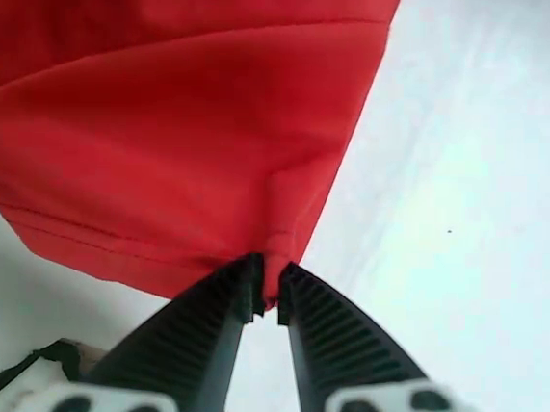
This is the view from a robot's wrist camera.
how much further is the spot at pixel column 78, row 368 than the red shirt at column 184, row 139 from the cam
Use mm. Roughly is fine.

49 mm

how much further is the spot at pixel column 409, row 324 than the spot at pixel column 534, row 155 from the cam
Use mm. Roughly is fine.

31 mm

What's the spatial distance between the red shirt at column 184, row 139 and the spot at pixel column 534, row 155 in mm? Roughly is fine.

118 mm

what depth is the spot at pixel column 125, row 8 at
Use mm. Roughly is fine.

130 mm

